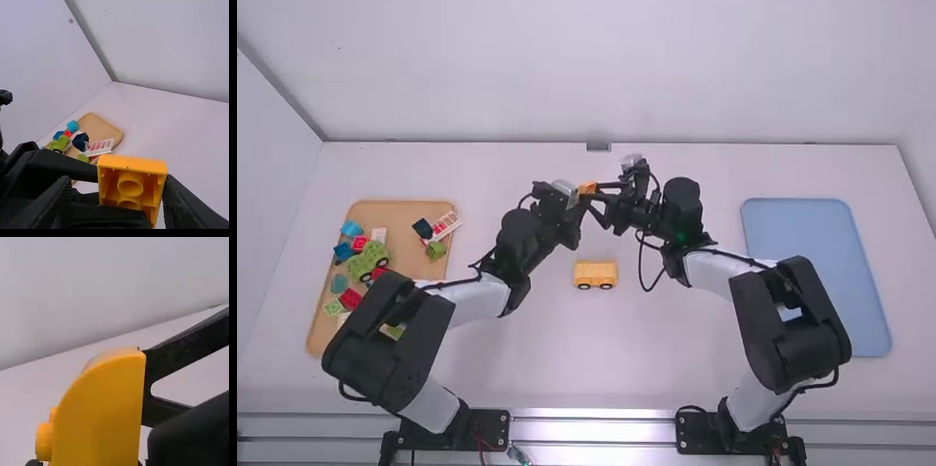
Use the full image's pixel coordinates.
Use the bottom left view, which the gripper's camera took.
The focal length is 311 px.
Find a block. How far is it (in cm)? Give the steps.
Location: (97, 463)
Opposite edges: (36, 445), (138, 453)
Size in the image = √((138 - 36)² + (453 - 445)²) = 102 px
Actual size ≈ 2.4 cm
Depth = focal length · actual size / size in the image = 311 · 2.4 / 102 = 7.3 cm
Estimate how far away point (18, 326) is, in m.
0.439
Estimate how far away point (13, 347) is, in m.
0.454
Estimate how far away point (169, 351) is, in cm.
9.9
